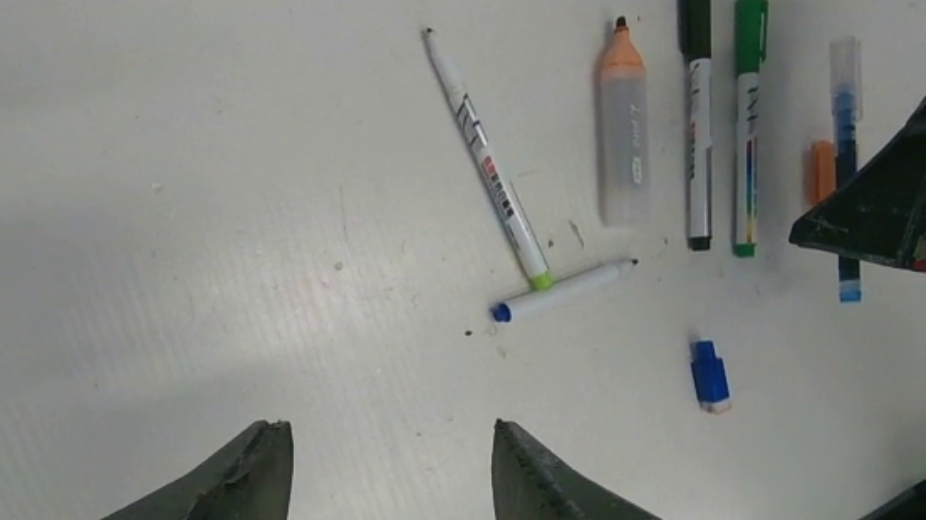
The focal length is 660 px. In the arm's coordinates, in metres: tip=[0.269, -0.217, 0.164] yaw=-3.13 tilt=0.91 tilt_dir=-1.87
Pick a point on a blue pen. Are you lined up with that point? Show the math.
Blue pen: pixel (846, 71)
Going straight down, the gripper lands at: (271, 390)
Gap right in the picture ≈ 0.341 m
Gap up in the picture ≈ 0.183 m
Picture right, in the arm's axes = (cos(yaw), sin(yaw)) = (cos(-3.13), sin(-3.13)) = (-1.000, -0.012)
Picture up, in the arm's axes = (-sin(yaw), cos(yaw)) = (0.012, -1.000)
Move = gap right · picture right + gap up · picture up = 0.341 · (-1.000, -0.012) + 0.183 · (0.012, -1.000) = (-0.339, -0.187) m
New position = tip + move = (0.269, -0.217) + (-0.339, -0.187) = (-0.070, -0.404) m
Length of the move = √((-0.339)² + (-0.187)²) = 0.387 m
Lined up (within 0.02 m)? 0.387 ≥ 0.02, so no
